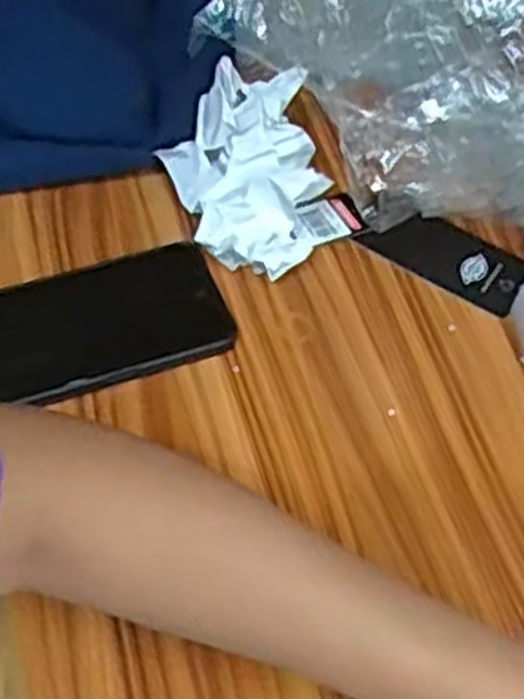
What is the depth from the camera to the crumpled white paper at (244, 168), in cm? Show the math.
Opposite edges: (227, 57), (228, 268)
Actual size parallel to the image plane ≈ 12.7 cm
Size in the image = √((228 − 227)² + (268 − 57)²) = 211 px
Focal length ≈ 900 px
Distance = focal length × actual size / size in the image = 900 × 12.7 / 211 = 54.2 cm
